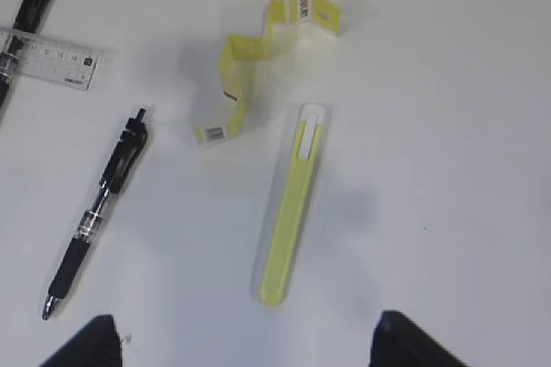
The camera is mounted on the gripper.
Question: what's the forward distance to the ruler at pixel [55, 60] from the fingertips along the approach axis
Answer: About 27.5 centimetres along the axis.

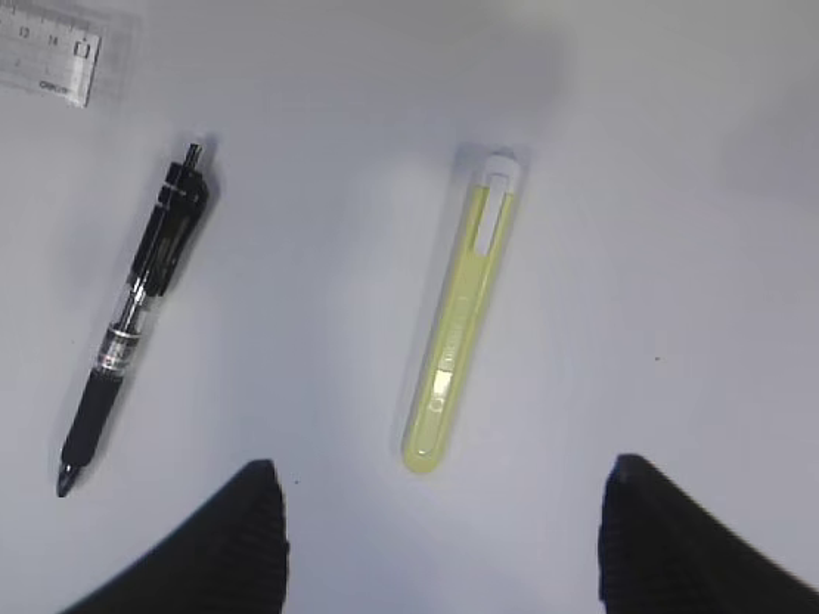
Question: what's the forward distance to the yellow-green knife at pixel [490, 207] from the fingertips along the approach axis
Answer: About 15.9 centimetres along the axis.

